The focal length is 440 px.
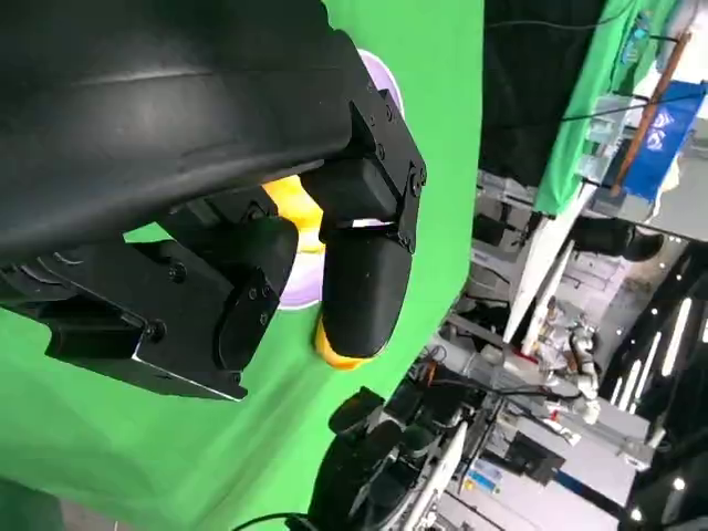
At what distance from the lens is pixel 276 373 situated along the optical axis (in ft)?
1.345

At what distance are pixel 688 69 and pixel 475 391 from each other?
2.161m

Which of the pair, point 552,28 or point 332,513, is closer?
point 332,513

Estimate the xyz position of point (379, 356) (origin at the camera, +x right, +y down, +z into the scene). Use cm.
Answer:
(2.9, 12.9, 62.9)

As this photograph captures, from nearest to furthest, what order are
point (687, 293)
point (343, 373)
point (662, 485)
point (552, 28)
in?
point (343, 373)
point (552, 28)
point (662, 485)
point (687, 293)

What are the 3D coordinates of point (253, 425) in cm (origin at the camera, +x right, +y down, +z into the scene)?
(-10.1, 15.1, 41.3)

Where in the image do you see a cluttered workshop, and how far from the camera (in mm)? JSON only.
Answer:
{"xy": [586, 366], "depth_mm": 2524}

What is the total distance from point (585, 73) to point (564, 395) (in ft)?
7.371

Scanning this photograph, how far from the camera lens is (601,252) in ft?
9.844

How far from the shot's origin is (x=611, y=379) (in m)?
4.389

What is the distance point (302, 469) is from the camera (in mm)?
549

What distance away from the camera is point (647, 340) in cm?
418.3

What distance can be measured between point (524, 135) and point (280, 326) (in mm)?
793

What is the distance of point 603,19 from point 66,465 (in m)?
0.911

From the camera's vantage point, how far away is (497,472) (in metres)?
2.793

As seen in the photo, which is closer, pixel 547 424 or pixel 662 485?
pixel 547 424

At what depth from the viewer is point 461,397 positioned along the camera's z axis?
2834mm

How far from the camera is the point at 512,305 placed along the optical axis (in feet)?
4.615
